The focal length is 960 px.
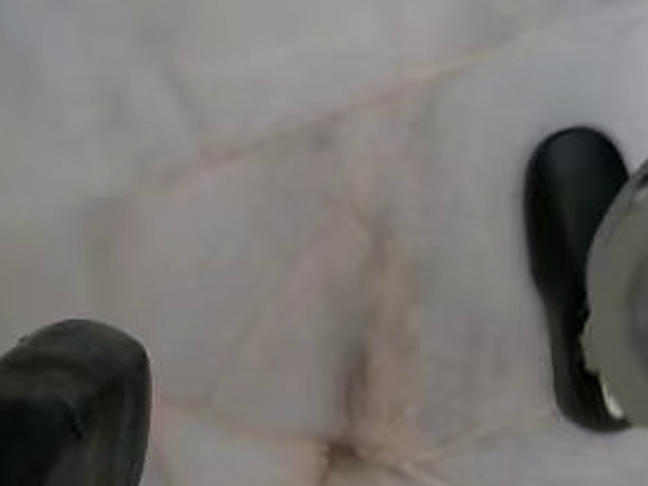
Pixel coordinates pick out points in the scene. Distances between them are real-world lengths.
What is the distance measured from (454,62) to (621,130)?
0.379 feet

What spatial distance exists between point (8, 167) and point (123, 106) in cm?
9.3

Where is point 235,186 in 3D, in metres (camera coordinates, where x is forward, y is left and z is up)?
(0.644, 0.059, 0.038)

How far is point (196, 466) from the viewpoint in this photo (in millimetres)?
653

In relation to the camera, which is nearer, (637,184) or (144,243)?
(637,184)

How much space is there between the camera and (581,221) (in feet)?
1.896

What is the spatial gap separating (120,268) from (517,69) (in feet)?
0.973

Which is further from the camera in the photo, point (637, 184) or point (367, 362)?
point (367, 362)

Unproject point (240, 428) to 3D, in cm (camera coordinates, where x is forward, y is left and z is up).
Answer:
(64.8, 5.7, -12.7)

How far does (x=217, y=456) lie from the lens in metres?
0.650

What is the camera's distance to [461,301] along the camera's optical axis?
62.5 centimetres

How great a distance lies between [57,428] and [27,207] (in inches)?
24.46

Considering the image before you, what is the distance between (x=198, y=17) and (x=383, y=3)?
12.4 cm

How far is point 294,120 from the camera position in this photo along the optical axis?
637 mm

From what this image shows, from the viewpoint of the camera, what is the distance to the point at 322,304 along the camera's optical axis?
25.09 inches

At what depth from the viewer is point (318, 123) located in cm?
63.5

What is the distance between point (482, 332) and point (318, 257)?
120 mm

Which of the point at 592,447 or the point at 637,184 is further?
the point at 592,447

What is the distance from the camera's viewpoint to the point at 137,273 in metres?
0.655

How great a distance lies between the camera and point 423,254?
2.056 feet

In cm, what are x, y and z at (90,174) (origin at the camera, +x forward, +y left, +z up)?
(65.8, 15.9, 4.6)
